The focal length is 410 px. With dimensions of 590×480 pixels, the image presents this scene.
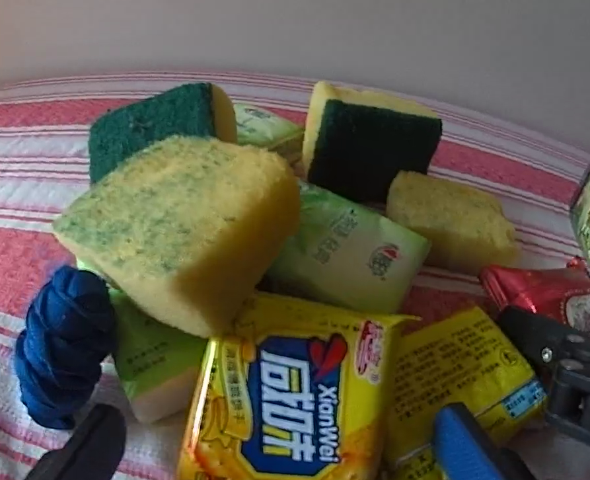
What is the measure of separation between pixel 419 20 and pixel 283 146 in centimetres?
23.8

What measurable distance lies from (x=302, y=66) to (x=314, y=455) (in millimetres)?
365

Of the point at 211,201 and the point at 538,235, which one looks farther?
the point at 538,235

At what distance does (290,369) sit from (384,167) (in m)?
0.13

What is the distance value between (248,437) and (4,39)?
0.49m

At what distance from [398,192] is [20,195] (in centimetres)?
21.2

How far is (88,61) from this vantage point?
363 millimetres

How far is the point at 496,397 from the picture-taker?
4.54 inches

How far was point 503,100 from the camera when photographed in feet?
1.25

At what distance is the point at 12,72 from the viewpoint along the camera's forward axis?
36.0 cm

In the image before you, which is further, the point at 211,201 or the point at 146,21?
the point at 146,21

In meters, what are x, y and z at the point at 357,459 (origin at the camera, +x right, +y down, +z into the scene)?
(0.016, 0.054, 0.089)

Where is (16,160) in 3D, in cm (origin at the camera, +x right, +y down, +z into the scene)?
(-19.1, -6.2, 23.0)

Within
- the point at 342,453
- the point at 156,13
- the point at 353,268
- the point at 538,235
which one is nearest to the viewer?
the point at 342,453

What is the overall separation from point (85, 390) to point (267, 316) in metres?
0.06

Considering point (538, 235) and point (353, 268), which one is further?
point (538, 235)

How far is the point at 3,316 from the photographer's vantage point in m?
0.14

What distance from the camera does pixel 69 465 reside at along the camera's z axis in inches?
2.72

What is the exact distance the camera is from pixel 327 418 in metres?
0.09

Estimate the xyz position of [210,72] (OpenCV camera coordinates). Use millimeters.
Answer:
(-80, -165, 366)

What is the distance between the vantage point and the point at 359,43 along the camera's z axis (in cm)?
35.9

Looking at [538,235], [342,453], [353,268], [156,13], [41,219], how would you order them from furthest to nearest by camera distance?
[156,13], [538,235], [41,219], [353,268], [342,453]

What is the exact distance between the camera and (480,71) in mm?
362
